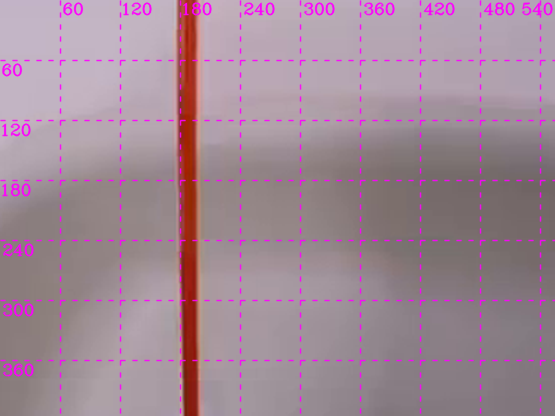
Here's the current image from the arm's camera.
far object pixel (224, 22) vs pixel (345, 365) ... Pixel (224, 22).
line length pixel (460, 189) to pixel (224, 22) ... 3.2 inches.
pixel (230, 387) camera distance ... 6.2 inches.
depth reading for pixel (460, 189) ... 5.4 inches.
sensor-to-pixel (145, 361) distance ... 6.5 inches.
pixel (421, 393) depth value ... 5.9 inches.
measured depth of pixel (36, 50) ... 8.0 inches.
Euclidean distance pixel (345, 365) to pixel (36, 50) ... 4.6 inches.
